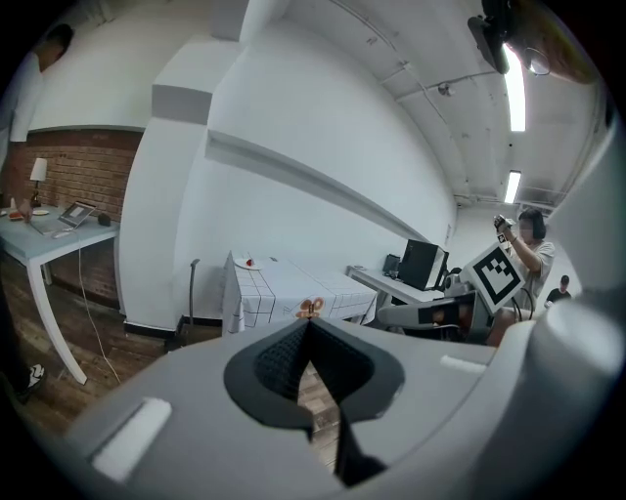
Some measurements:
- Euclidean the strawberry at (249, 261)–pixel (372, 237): 145.5 cm
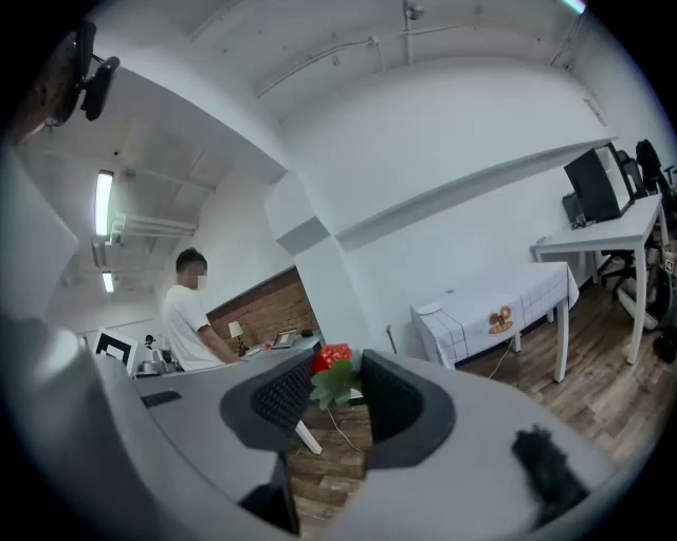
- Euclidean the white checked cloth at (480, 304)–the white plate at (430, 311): 26.5 cm
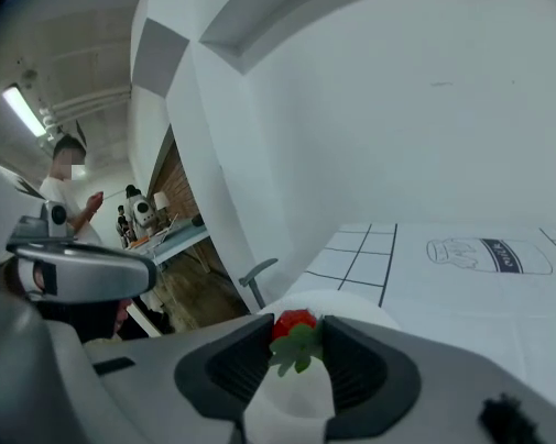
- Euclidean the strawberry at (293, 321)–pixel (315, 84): 53.5 cm
